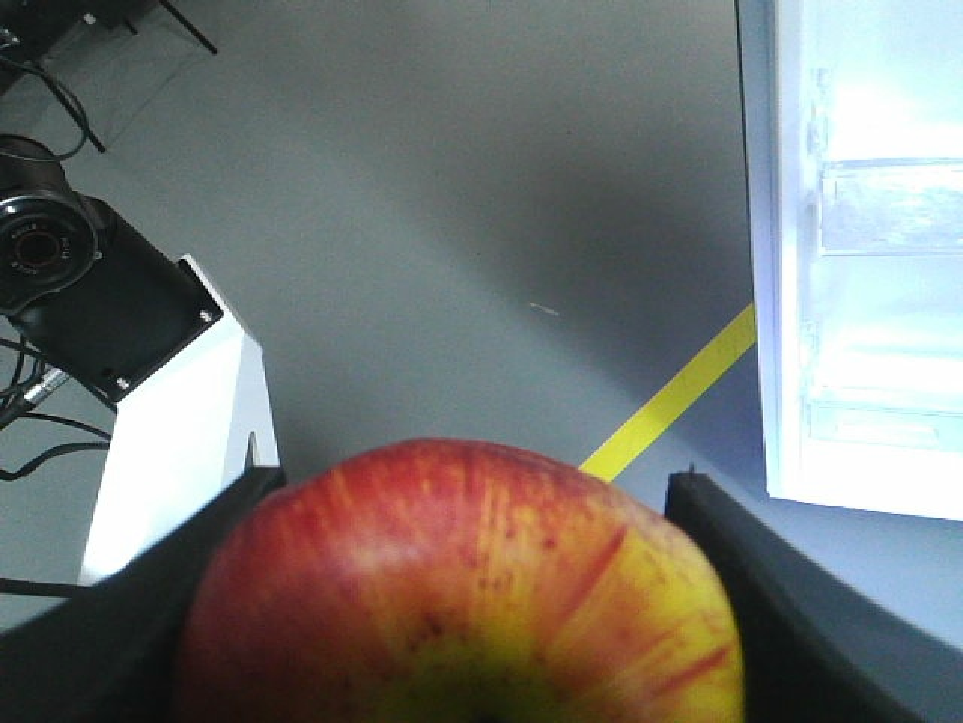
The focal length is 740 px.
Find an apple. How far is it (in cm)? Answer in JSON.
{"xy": [443, 580], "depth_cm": 8.0}
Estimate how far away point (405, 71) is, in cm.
218.5
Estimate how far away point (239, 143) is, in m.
2.27
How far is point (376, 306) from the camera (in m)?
1.61
